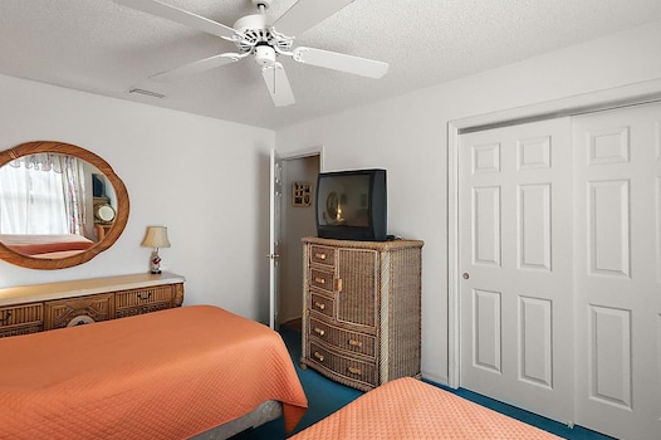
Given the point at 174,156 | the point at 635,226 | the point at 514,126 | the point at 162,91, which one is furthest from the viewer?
the point at 174,156

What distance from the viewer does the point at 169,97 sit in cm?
324

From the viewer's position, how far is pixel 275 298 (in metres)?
3.95

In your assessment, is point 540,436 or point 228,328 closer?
point 540,436

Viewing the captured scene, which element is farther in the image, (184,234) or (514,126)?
(184,234)

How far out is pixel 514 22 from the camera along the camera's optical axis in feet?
6.15

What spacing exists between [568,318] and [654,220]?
2.46 feet

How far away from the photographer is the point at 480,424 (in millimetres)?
1167

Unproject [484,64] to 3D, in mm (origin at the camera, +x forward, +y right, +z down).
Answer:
(2422, 1056, -1063)

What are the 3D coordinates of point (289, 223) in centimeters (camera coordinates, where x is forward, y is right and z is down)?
(475, -53, 4)

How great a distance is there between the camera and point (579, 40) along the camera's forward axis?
2073mm

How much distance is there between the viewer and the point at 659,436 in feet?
6.43

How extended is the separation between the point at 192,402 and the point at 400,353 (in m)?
1.54

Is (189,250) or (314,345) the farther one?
(189,250)

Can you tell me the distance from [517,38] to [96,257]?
3.61 meters

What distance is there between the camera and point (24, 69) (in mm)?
2681

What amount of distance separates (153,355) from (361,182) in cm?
183

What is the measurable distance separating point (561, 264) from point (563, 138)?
2.64 ft

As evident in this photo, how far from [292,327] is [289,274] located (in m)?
0.65

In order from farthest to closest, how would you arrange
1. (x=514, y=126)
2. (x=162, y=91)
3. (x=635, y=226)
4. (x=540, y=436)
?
1. (x=162, y=91)
2. (x=514, y=126)
3. (x=635, y=226)
4. (x=540, y=436)

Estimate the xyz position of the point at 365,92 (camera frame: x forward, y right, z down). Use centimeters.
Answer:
(302, 29, -107)

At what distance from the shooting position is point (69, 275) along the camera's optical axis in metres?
3.12

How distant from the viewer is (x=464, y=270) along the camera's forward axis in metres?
2.74
